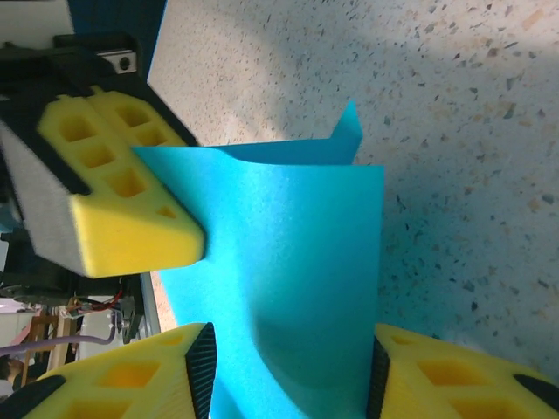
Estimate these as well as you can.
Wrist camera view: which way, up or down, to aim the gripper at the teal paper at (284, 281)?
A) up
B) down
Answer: A
